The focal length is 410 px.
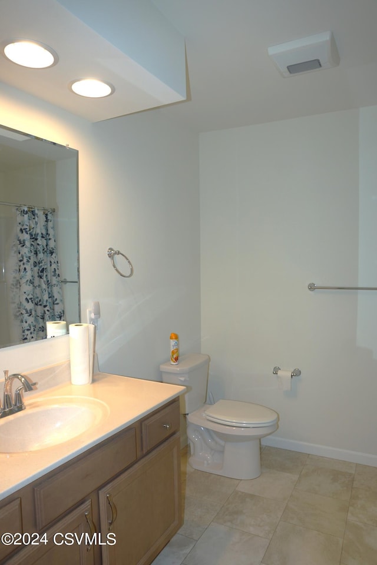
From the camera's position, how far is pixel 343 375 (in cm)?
287

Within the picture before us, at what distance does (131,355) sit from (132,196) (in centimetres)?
96

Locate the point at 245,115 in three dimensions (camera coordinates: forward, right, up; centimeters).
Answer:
(284, 40, 117)

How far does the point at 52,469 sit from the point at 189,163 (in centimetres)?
247

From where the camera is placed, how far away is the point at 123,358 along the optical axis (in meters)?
2.40

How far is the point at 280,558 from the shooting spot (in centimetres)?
195

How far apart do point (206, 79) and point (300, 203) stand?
3.75 feet

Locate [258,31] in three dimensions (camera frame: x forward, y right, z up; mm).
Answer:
(1782, 308, 1098)

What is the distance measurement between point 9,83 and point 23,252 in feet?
2.19

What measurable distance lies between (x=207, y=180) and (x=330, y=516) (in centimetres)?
243

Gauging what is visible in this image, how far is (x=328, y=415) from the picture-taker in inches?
116

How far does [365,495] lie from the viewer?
2.46 m

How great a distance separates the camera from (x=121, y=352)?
7.80ft

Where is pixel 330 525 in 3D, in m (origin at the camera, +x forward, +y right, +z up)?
(2.18, 0.76, -1.30)

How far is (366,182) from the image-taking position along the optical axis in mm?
2738

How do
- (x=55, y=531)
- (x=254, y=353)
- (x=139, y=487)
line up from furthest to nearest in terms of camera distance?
(x=254, y=353) → (x=139, y=487) → (x=55, y=531)

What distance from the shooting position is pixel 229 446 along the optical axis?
8.79ft

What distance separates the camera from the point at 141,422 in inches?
63.6

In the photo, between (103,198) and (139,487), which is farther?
(103,198)

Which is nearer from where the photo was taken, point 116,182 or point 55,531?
point 55,531

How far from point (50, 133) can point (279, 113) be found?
164cm

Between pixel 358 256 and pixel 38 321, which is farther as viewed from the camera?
pixel 358 256

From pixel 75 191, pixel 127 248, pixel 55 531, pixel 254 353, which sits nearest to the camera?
pixel 55 531
